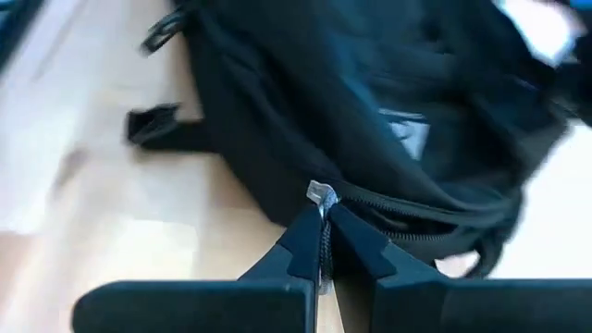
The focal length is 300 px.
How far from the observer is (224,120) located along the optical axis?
0.207 meters

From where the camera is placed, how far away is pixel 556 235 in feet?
0.915

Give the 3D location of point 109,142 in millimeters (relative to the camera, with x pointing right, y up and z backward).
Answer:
(-123, 16, -196)

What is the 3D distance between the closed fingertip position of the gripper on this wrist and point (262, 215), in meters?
0.102

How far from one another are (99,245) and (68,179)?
46 millimetres

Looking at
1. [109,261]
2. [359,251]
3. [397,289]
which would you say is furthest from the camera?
[109,261]

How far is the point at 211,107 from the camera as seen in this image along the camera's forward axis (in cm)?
21.2

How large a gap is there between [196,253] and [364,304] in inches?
5.53

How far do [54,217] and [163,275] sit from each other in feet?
0.227

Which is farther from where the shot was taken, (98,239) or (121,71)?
(121,71)

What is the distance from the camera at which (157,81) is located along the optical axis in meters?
0.229

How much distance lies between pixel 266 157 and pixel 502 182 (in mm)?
164

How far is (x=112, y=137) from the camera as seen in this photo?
7.82 inches

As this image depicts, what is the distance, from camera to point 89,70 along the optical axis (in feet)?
0.710

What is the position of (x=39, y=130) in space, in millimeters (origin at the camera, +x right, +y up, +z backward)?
(-161, 23, -187)

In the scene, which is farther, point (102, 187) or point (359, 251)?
point (102, 187)

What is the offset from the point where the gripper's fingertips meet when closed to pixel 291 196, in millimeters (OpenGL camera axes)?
(-13, 0, -78)

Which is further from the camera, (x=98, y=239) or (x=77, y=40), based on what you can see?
(x=77, y=40)

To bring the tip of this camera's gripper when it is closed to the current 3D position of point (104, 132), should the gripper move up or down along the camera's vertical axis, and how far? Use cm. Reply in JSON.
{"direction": "up", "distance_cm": 4.1}

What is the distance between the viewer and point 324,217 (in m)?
0.092

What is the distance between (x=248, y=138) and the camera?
0.200 metres

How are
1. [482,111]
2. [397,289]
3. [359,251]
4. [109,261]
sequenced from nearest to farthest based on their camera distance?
[397,289] < [359,251] < [109,261] < [482,111]

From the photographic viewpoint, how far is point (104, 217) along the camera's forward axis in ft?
0.575

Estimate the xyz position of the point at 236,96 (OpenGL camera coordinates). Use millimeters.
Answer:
(-41, 48, -205)

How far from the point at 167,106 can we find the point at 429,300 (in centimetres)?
22.0

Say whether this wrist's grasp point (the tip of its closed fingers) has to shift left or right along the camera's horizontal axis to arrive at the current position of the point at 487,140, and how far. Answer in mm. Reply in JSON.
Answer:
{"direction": "right", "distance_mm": 127}

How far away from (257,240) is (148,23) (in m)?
0.205
